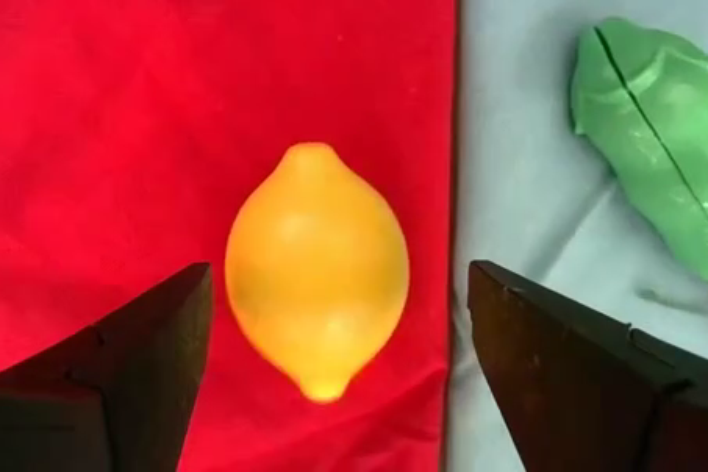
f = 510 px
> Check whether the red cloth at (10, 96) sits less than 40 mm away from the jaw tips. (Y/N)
N
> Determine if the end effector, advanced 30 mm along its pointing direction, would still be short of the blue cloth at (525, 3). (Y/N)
Y
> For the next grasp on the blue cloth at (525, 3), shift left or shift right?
Right
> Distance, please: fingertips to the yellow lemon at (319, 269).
~6 mm
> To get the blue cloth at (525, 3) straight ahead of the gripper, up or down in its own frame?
Up
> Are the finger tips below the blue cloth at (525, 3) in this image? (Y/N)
Y
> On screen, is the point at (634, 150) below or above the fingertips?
Above
